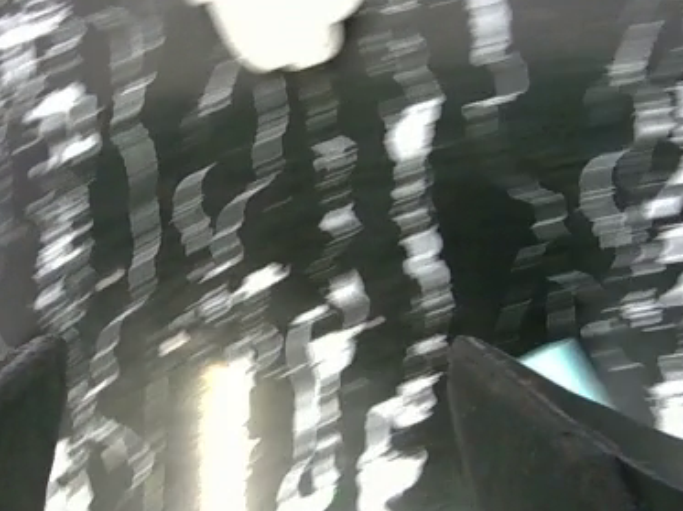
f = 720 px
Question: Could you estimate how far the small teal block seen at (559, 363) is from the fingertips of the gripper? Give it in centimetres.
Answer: 18.3 centimeters.

